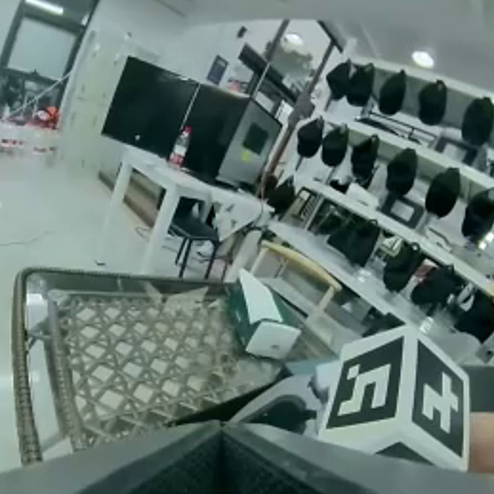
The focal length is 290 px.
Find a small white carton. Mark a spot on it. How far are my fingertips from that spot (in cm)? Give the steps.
Where the fingertips would meet: pixel (234, 419), depth ≈ 11.0 cm
Small white carton: pixel (266, 319), depth ≈ 48.1 cm
Forward = object depth - fingertip depth = 48.1 - 11.0 = 37.1 cm
Right of the fingertips ≈ 7.9 cm
Down from the fingertips ≈ 0.2 cm
Total distance = sqrt(forward^2 + right^2 + down^2) = sqrt(37.1^2 + 7.9^2 + 0.2^2) = 37.9 cm
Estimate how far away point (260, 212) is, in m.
1.67
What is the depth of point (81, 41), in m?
2.97
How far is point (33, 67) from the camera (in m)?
2.87
